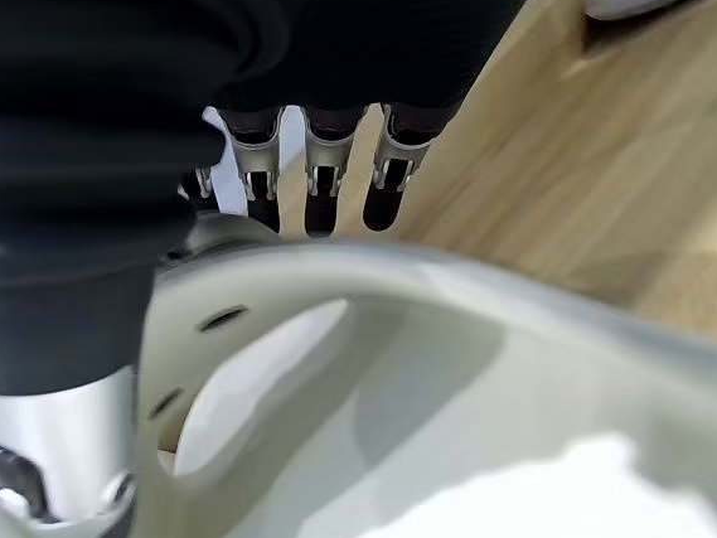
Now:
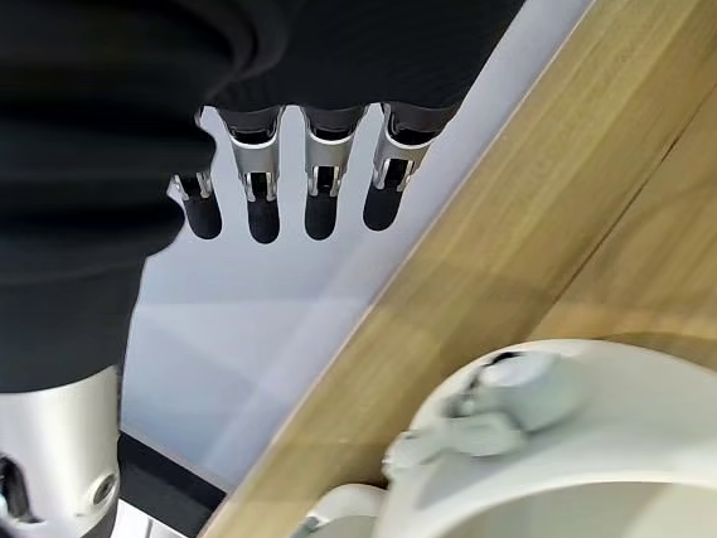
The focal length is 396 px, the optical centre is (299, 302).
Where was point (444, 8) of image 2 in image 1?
on the gripper
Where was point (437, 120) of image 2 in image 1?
on the gripper
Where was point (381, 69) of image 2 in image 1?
on the gripper
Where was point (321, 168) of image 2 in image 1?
on the gripper
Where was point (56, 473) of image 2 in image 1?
on the gripper
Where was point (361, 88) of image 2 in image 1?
on the gripper
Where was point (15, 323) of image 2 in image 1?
on the gripper
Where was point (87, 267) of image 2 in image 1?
on the gripper
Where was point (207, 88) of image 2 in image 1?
on the gripper
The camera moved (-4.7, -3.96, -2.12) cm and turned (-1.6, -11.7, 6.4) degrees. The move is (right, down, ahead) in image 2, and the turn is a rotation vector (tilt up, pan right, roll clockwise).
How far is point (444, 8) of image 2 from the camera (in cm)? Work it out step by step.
Match in image 1: it moves with the camera, so can't triangulate
Estimated depth ≈ 5.9 cm
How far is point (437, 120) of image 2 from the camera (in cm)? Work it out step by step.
Match in image 1: it moves with the camera, so can't triangulate
Estimated depth ≈ 10.2 cm
